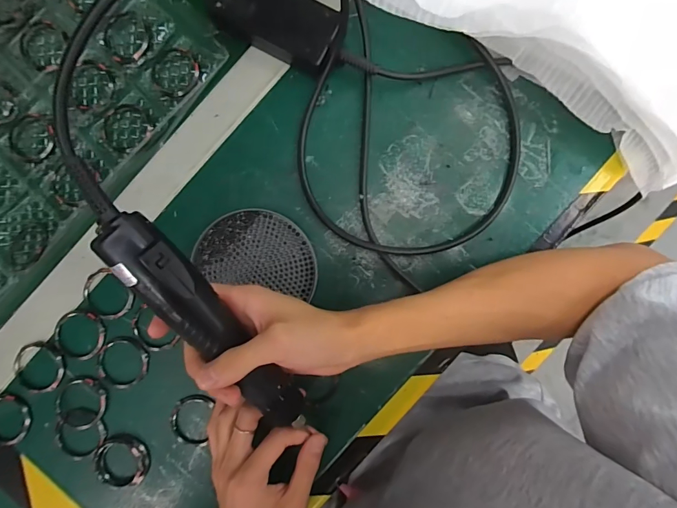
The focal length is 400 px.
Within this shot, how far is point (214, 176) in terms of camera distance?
14.66 inches

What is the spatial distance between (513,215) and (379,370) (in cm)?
19.3

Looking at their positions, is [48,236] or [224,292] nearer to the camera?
[224,292]

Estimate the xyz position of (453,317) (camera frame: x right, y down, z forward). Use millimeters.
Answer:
(90, 50, 311)

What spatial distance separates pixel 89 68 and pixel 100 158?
0.085 meters

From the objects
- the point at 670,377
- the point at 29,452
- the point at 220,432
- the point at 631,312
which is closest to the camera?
the point at 670,377

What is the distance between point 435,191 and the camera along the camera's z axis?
0.376 metres

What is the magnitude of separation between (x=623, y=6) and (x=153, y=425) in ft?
1.903

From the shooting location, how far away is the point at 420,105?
0.374 metres

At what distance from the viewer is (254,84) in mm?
373

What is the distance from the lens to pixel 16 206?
1.252 feet

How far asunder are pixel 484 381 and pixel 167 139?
461 millimetres

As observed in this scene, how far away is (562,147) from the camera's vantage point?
1.239 ft

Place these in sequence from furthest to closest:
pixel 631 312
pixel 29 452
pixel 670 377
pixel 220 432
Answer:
pixel 29 452, pixel 220 432, pixel 631 312, pixel 670 377

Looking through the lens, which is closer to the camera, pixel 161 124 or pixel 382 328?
pixel 382 328

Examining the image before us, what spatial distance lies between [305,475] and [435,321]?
0.169 metres

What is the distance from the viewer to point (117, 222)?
23.1 cm

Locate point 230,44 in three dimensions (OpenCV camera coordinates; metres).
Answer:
(-0.101, -0.195, 0.366)

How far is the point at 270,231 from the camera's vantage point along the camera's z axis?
0.368 meters

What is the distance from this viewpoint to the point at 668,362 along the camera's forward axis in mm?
251

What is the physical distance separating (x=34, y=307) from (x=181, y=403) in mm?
173

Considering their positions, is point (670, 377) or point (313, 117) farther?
point (313, 117)

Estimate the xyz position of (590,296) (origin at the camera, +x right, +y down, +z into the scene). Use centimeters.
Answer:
(19.5, 3.3, 31.2)
